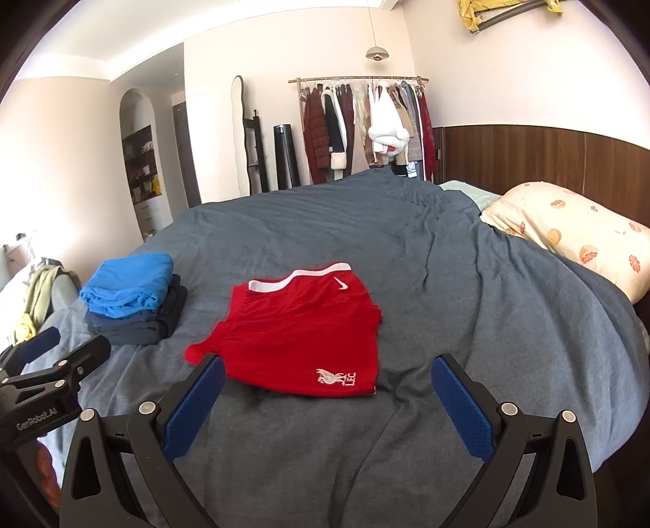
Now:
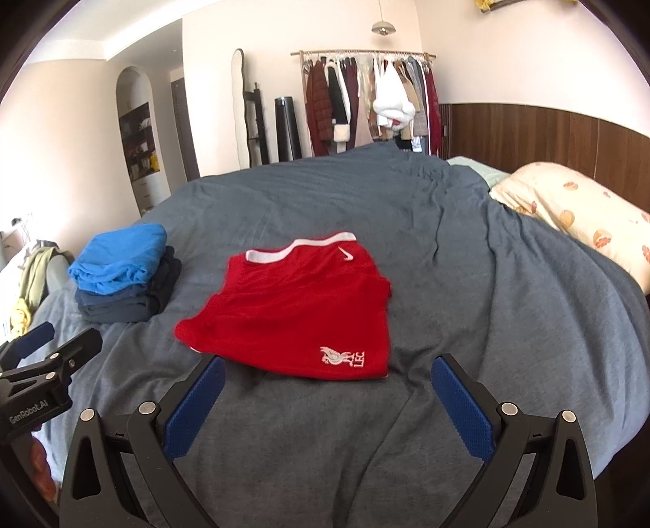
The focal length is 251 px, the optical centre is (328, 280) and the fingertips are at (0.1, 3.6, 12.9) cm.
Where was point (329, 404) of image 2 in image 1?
[323, 417]
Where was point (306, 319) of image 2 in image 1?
[304, 344]
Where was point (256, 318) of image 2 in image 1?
[259, 343]
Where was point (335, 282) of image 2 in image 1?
[330, 310]
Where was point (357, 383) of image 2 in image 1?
[348, 399]
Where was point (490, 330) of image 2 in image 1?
[471, 350]
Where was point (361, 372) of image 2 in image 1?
[352, 390]
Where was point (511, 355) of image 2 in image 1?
[489, 372]
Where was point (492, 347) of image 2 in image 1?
[472, 365]
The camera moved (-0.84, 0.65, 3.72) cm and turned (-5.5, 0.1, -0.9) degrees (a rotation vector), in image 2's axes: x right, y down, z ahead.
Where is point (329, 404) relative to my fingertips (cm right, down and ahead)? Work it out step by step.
Match in image 1: (323, 417)
Lens distortion: too large to triangulate
Depth by eye ~ 21.3 cm
Right of the camera ~ 0.1 cm
Down from the camera ~ 11.5 cm
From the fingertips = (right, down, depth) - fingertips = (0.1, 11.5, 21.3) - (0.1, 3.6, 12.9) = (0.0, 7.9, 8.4) cm
Would closing now pinch that exact spot? no
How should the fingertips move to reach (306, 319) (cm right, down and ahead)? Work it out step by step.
Match in image 1: (304, 344)
Lens distortion: small
Corrected for the turn = (304, 344) rotated by (5.5, -0.1, 0.9) degrees = (303, 319)
Disparity in x = 303 - 306 = -3 px, too small to triangulate
Depth by eye ~ 31.0 cm
Right of the camera = (x - centre x) * depth / focal length = (306 - 328) * 31.0 / 251 = -2.7 cm
Down from the camera = (y - centre y) * depth / focal length = (319 - 280) * 31.0 / 251 = 4.8 cm
From the fingertips = (right, down, depth) - fingertips = (-2.7, 4.8, 31.0) - (0.1, 3.6, 12.9) = (-2.8, 1.2, 18.1) cm
Would closing now pinch that exact spot? no
